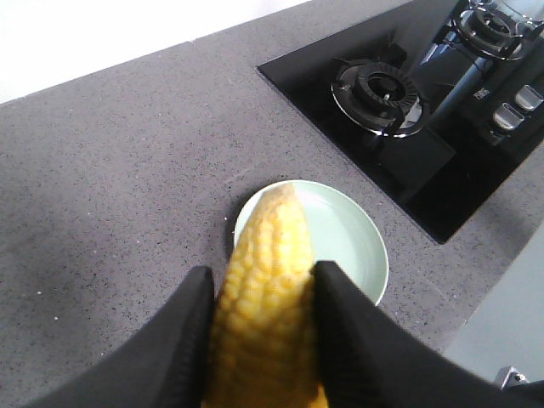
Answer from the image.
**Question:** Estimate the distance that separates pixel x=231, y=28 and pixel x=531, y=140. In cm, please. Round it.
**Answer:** 59

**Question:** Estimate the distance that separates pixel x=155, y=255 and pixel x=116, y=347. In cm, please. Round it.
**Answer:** 11

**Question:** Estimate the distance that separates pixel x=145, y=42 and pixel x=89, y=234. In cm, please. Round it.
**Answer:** 32

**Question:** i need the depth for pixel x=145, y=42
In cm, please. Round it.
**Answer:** 65

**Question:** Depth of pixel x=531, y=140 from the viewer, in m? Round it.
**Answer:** 0.79

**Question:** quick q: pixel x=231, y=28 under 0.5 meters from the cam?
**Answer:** No.

